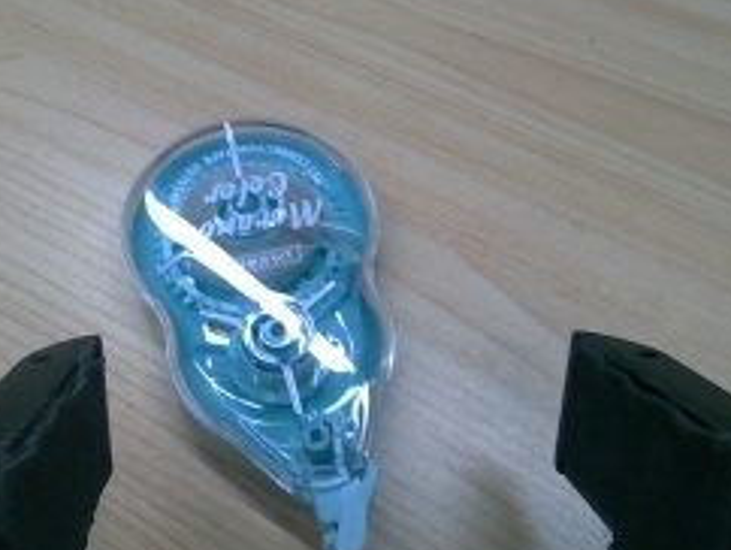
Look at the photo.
> What's the grasp width for the correction tape, in centimeters? Digits only.
4.1
> At what distance from the camera does the correction tape appear, in centimeters? Digits only.
13.7
